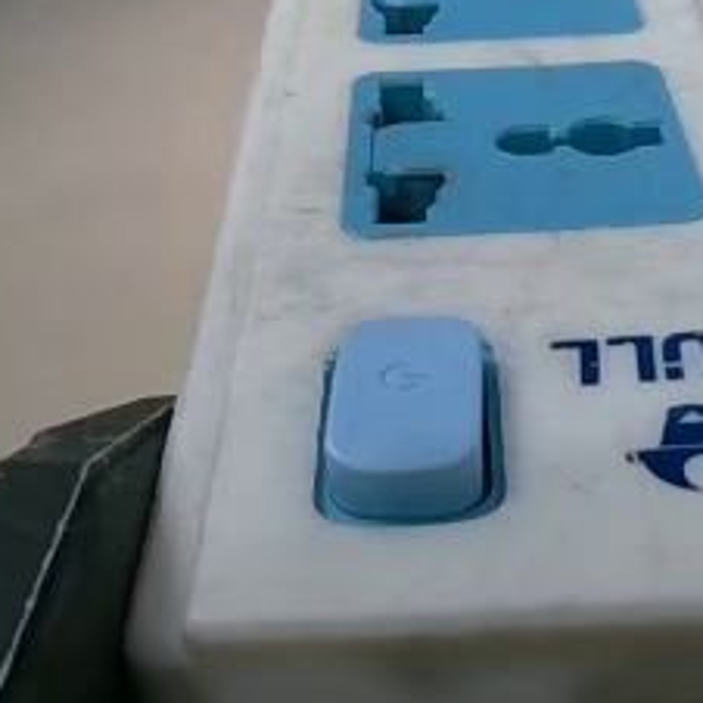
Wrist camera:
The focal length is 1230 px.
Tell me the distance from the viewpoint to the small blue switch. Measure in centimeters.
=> approx. 8.1 cm
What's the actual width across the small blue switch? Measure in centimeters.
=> approx. 1.0 cm
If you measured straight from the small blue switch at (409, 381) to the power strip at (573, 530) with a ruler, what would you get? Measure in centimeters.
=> approx. 1.5 cm
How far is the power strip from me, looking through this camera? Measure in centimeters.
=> approx. 7.5 cm
